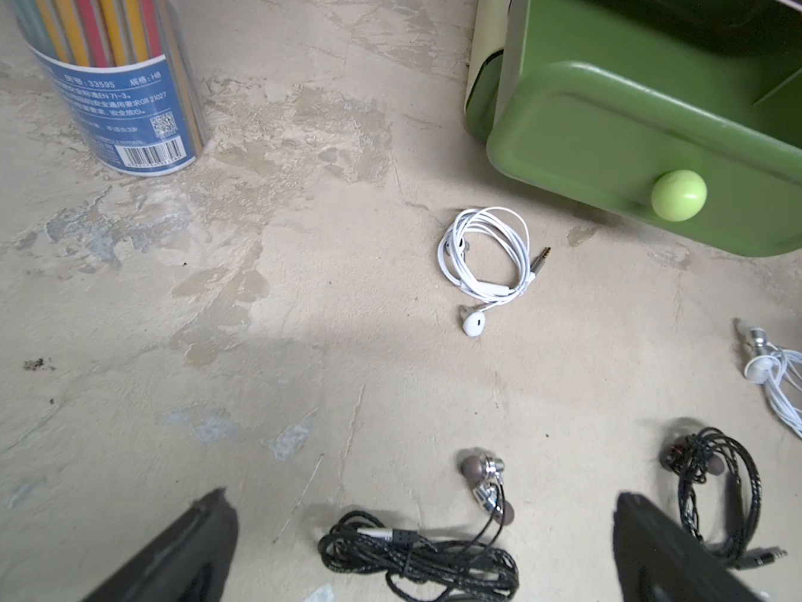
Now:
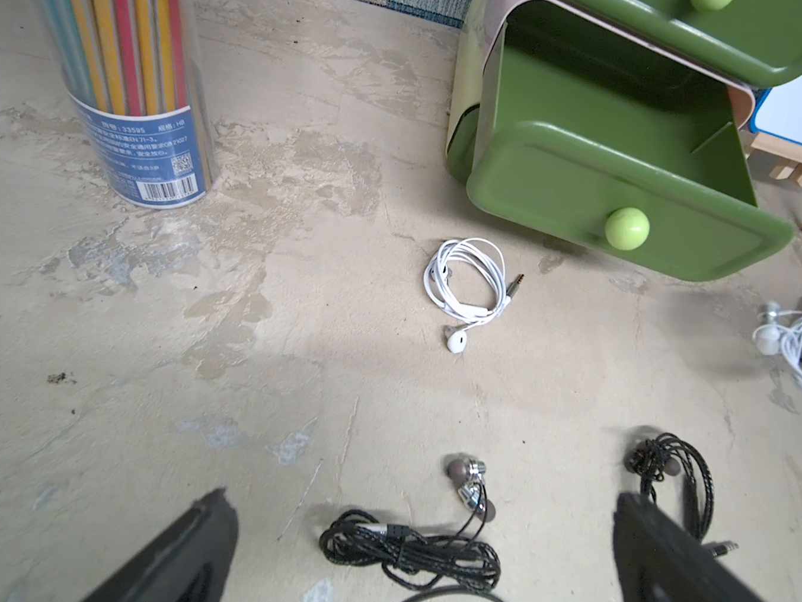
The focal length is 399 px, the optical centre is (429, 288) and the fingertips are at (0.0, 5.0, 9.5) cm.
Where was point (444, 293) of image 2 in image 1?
[460, 270]
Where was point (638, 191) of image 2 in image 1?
[694, 149]
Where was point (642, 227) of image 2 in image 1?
[698, 193]
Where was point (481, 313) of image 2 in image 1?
[502, 292]
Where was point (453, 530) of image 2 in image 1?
[468, 534]
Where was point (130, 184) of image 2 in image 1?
[109, 148]
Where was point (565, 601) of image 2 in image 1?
out of view
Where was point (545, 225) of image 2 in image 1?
[578, 192]
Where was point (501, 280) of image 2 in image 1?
[524, 254]
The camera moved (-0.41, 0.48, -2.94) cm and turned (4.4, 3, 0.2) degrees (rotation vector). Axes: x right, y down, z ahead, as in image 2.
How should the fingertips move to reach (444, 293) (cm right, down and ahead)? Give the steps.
Match in image 1: (460, 270)
Lens distortion: small
With the camera's turn undone = (460, 270) rotated by (-4.4, -3, -0.2) degrees = (439, 301)
Disparity in y = 301 - 293 = 8 px, too small to triangulate
Depth by eye ~ 28.3 cm
Right of the camera = (x - centre x) * depth / focal length = (444 - 429) * 28.3 / 399 = 1.1 cm
Down from the camera = (y - centre y) * depth / focal length = (293 - 288) * 28.3 / 399 = 0.4 cm
From the fingertips = (right, down, depth) - fingertips = (1.1, 0.4, 28.3) - (0.0, 5.0, 9.5) = (1.1, -4.6, 18.8) cm
Would the fingertips close on that exact spot? no
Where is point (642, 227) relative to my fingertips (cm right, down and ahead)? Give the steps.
Match in image 1: (698, 193)
Lens distortion: small
With the camera's turn undone = (698, 193) rotated by (-4.4, -3, -0.2) degrees = (665, 227)
Disparity in x = 665 - 642 = 23 px
Pixels from centre = 665 - 429 = 236 px
Depth = (focal length * move right - pixels from centre * move ahead) / disparity = (399 * (-0.41) - 236 * (-2.94)) / 23 = (-163.59 - (-693.84)) / 23 = 530.25 / 23 = 23.1 cm
Right of the camera ~ 12.5 cm
Down from the camera ~ -3.3 cm
From the fingertips = (right, down, depth) - fingertips = (12.5, -3.3, 23.1) - (0.0, 5.0, 9.5) = (12.5, -8.3, 13.6) cm
Would the fingertips close on that exact spot? no
